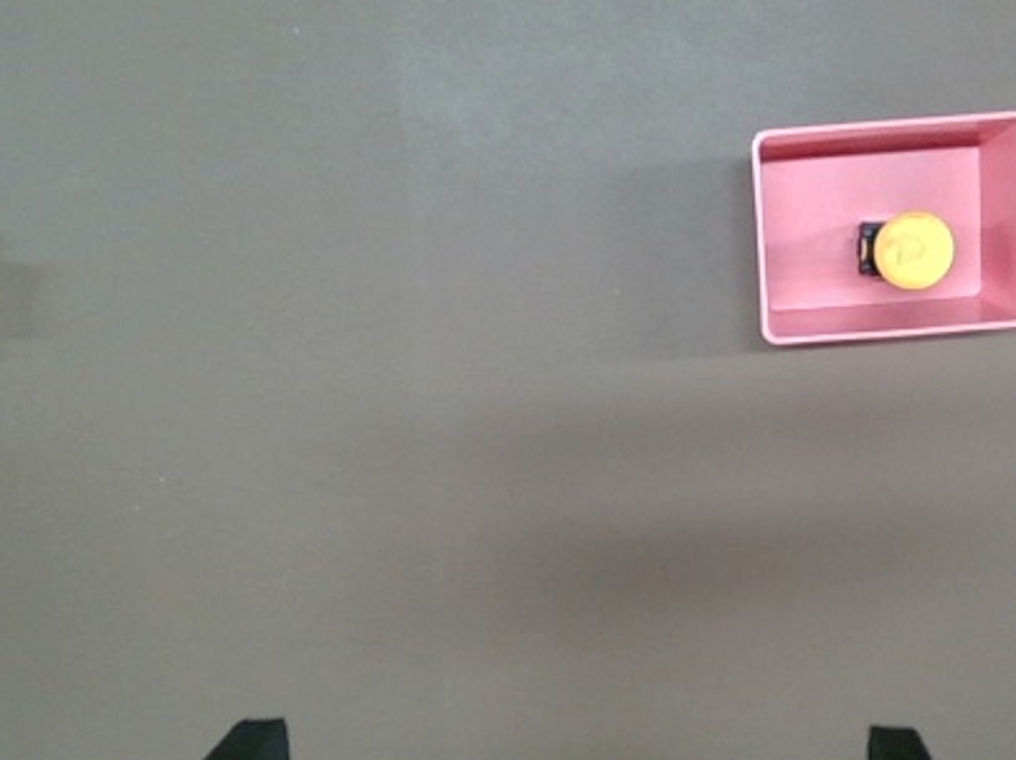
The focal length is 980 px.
Does dragging the pink bin at (958, 168) leftward take it away from the middle of the image? no
If the robot grabbed at the view's centre and missed the yellow button at (913, 252), on which side of the yellow button at (913, 252) did that attempt land, left or right? left
